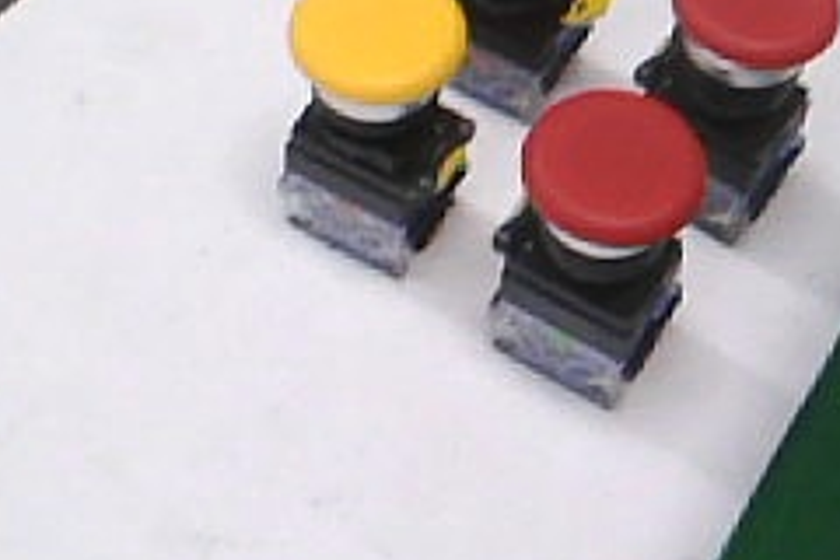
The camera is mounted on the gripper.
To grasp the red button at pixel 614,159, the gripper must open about 1.5 inches.
